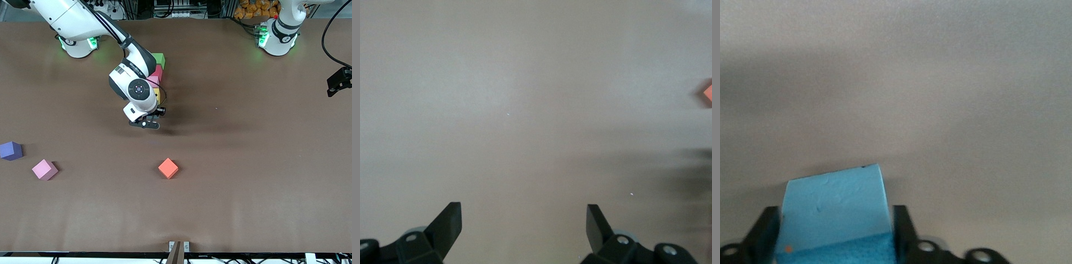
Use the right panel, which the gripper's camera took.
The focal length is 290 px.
In this picture, how far from the camera is the light blue block at (832, 219)? Answer in a sentence.
The z-distance from the camera to the light blue block at (832, 219) is 146 mm.
